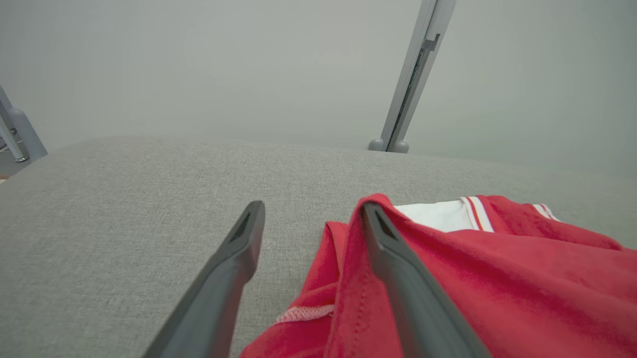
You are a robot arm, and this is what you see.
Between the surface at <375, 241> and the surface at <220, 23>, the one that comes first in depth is the surface at <375, 241>.
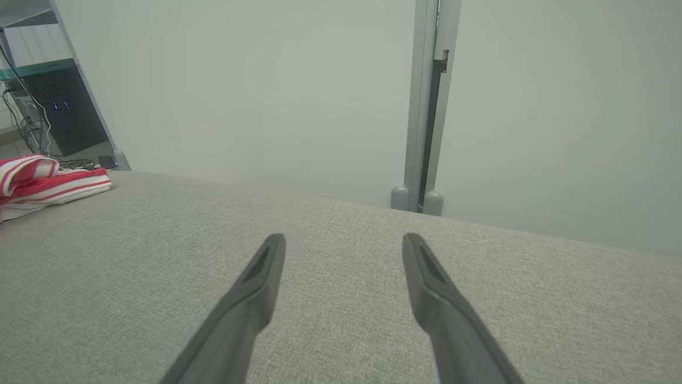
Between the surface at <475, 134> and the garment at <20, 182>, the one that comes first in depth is the garment at <20, 182>.
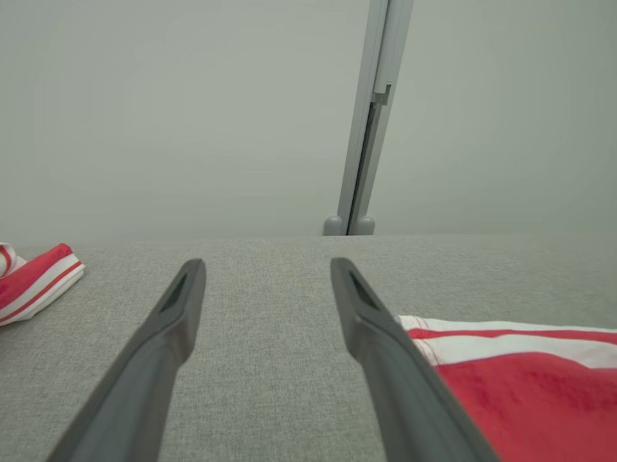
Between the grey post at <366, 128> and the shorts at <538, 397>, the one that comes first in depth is the shorts.
